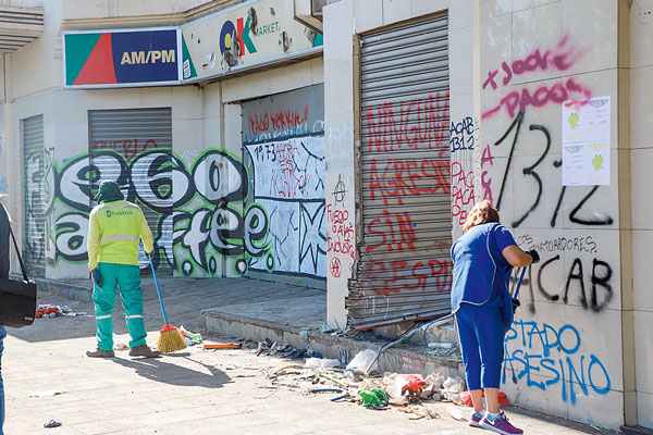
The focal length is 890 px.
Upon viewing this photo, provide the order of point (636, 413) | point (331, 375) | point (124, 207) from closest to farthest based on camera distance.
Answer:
point (636, 413) → point (331, 375) → point (124, 207)

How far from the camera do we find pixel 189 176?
16.3 meters

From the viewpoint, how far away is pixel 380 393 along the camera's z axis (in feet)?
23.7

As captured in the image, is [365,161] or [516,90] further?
[365,161]

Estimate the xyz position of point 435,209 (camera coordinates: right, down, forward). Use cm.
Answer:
(112, -8, 905)

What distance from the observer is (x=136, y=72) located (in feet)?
52.2

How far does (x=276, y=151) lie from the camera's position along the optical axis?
14609 millimetres

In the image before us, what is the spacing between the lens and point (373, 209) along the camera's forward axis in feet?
30.8

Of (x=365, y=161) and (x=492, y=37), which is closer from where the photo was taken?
(x=492, y=37)

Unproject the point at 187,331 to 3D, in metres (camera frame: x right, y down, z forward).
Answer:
(-1.75, 1.44, 11.20)

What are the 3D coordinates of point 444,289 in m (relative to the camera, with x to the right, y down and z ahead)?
(1.19, 0.73, 8.96)

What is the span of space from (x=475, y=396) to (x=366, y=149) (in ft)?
12.1

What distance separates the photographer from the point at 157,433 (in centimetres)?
642

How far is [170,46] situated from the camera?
15.9 metres

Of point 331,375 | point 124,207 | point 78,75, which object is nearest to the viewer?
point 331,375

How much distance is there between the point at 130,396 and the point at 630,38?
494 centimetres

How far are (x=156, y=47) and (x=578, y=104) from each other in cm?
1093

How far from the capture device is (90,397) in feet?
25.0

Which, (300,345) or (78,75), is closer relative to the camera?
(300,345)

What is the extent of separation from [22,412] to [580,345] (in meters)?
4.38

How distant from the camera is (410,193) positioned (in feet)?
30.1

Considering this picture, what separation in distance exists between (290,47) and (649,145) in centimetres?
788

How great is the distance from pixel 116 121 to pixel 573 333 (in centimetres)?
1173
